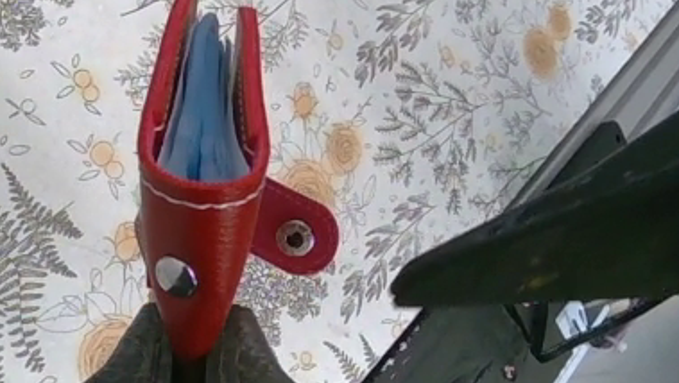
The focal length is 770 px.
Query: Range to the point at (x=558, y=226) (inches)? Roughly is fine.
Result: Approx. 6 inches
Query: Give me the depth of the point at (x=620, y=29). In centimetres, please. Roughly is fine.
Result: Approx. 70 centimetres
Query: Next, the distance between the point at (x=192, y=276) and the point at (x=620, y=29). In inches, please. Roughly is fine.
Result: Approx. 26 inches
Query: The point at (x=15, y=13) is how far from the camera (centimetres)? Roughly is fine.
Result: Approx. 34 centimetres
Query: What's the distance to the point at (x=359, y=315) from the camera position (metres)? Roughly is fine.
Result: Approx. 0.46 metres
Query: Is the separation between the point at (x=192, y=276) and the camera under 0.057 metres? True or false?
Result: False
